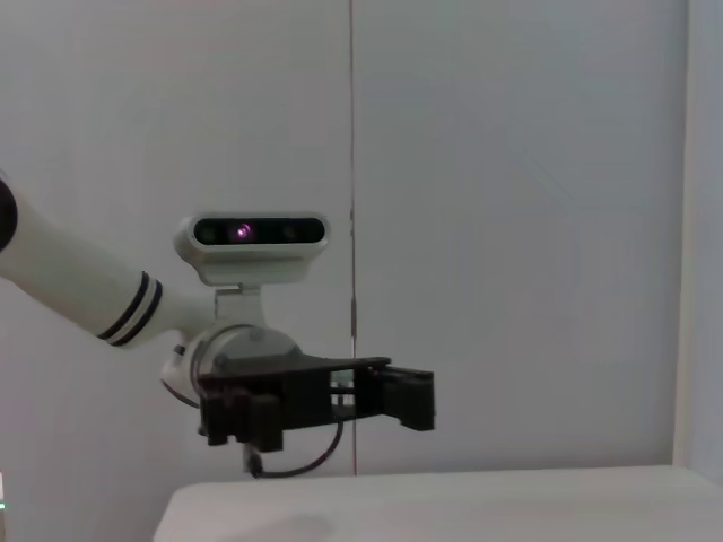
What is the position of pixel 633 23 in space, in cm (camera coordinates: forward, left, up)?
(76.1, -29.1, 27.6)

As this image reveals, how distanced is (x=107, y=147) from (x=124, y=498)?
1.231 ft

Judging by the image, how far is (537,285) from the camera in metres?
0.78

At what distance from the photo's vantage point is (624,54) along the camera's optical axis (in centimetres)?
76.5

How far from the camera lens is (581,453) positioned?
79.9cm

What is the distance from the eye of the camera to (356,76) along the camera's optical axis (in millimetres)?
725

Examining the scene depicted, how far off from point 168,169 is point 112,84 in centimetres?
10.1

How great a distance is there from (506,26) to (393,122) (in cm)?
15.9

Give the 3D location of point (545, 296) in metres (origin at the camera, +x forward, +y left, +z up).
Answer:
(0.779, -0.200, -0.027)

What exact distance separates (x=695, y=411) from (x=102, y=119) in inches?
28.13

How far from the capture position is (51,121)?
2.302 ft

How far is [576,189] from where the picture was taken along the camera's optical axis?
30.42 inches

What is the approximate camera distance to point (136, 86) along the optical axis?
27.78 inches

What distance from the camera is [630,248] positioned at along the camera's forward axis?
2.582ft

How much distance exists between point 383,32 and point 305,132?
0.436ft

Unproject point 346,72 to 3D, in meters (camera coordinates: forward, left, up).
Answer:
(0.723, 0.024, 0.211)

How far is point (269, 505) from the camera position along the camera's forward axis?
2.194ft

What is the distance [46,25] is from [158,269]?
0.885ft
